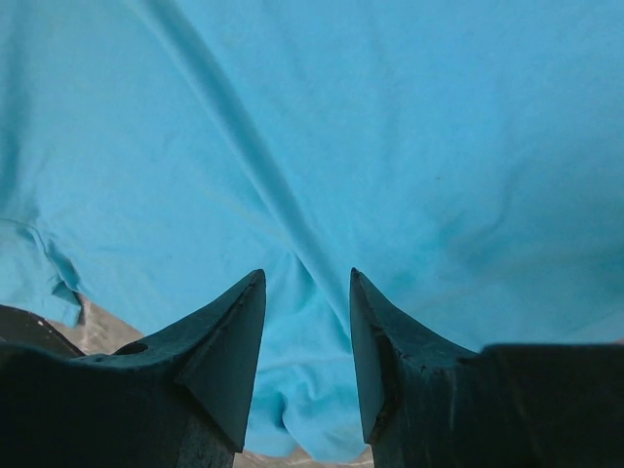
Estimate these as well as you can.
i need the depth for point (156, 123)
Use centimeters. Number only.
26.5

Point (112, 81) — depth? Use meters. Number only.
0.264

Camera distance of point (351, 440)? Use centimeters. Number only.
31.5

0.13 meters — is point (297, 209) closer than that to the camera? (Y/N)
N

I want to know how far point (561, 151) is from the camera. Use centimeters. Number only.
19.6

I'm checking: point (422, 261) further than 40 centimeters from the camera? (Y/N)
N

